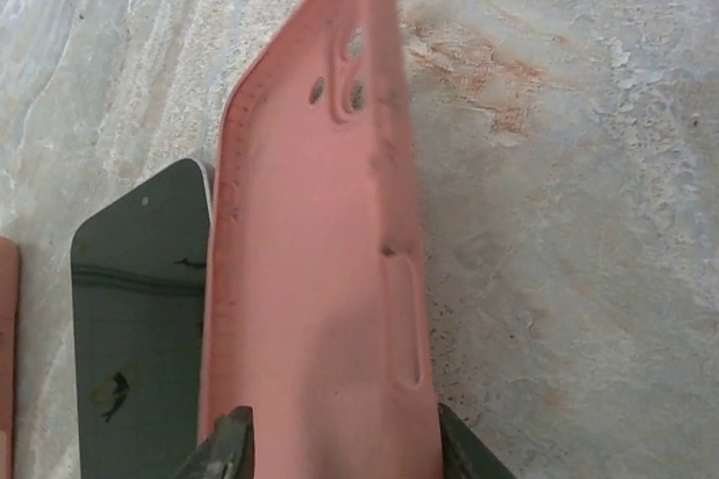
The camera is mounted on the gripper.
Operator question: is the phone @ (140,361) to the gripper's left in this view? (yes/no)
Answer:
Yes
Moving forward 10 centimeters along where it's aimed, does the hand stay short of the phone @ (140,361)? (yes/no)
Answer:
No
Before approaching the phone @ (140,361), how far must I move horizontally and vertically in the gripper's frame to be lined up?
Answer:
Left: 6.1 centimeters and down: 3.3 centimeters
